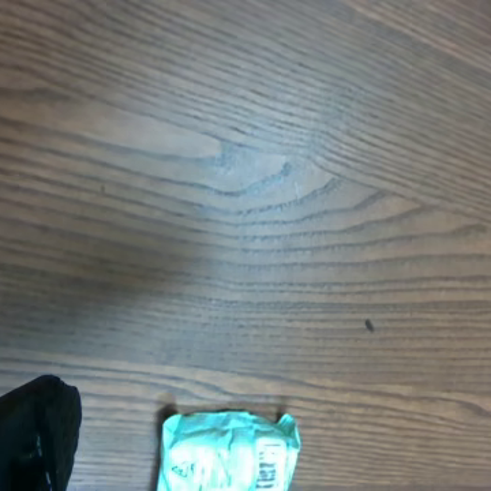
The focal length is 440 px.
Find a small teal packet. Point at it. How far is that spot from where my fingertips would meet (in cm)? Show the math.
Where the fingertips would meet: at (278, 403), depth ~ 9.5 cm
Small teal packet: at (228, 450), depth ~ 23.7 cm
Forward = object depth - fingertip depth = 23.7 - 9.5 = 14.2 cm
Right of the fingertips ~ -2.8 cm
Down from the fingertips ~ 7.6 cm
Distance = sqrt(forward**2 + right**2 + down**2) = sqrt(14.2**2 + (-2.8)**2 + 7.6**2) = 16.3 cm
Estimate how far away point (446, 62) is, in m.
0.266
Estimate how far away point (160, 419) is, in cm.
24.3
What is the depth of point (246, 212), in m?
0.240
